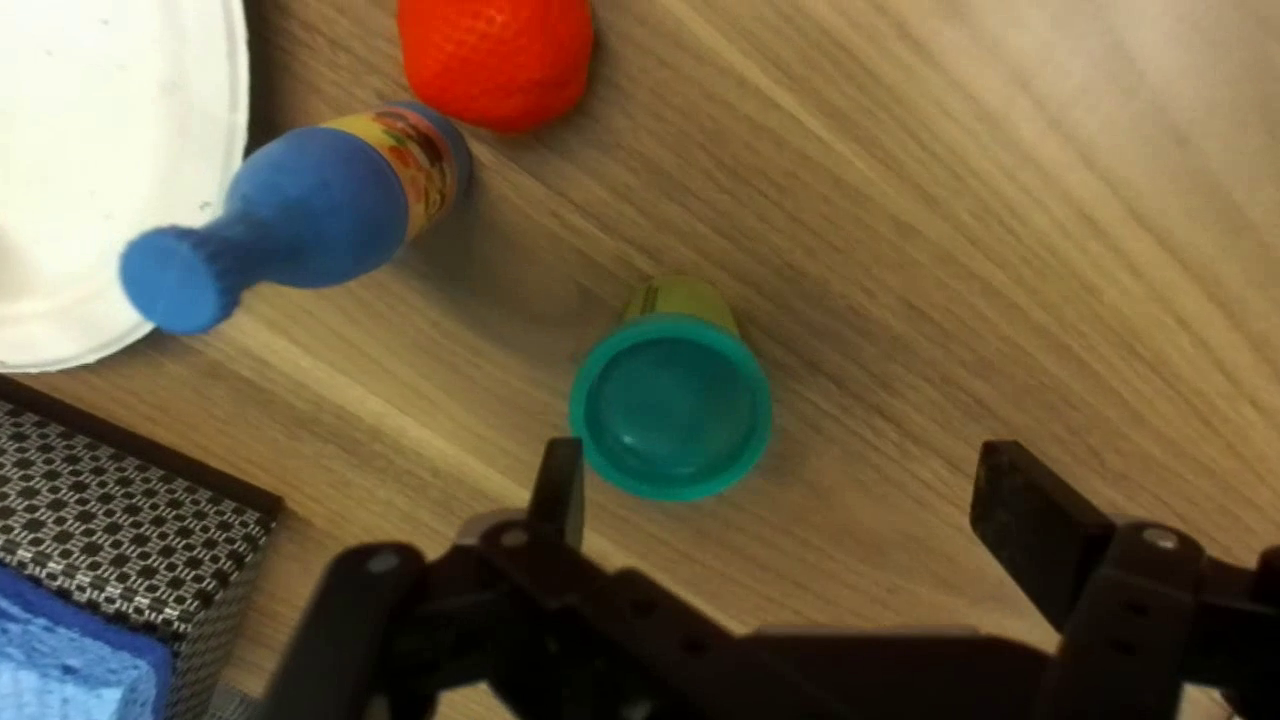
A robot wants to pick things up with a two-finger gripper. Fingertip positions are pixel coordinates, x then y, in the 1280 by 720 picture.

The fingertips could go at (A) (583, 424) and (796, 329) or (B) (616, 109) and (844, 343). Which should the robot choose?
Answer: A

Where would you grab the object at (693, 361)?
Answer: [[546, 353], [803, 374]]

